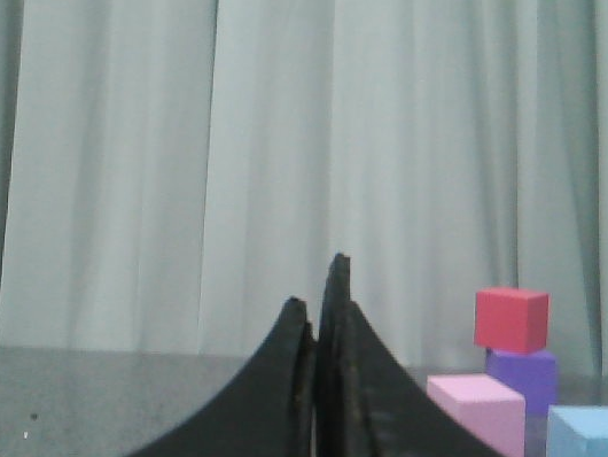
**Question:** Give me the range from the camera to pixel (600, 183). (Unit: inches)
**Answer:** roughly 29.2 inches

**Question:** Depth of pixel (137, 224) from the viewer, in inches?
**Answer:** roughly 32.0 inches

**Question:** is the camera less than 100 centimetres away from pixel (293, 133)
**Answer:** yes

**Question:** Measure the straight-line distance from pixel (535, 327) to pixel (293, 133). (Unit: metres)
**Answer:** roughly 0.400 metres

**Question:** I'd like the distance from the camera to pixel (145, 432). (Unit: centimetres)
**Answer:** roughly 52.4 centimetres

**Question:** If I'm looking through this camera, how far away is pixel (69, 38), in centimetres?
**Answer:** roughly 81.2 centimetres

